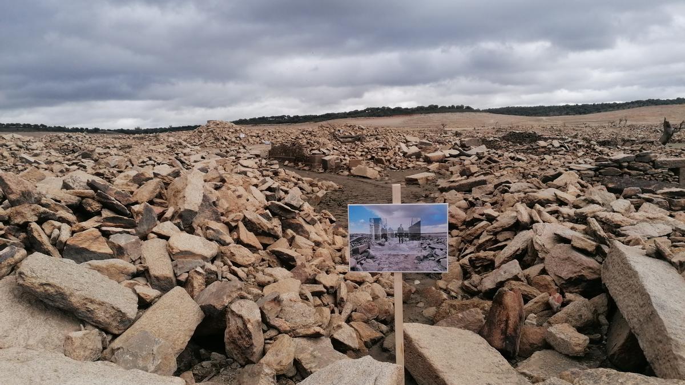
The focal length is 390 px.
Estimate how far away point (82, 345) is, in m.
3.062
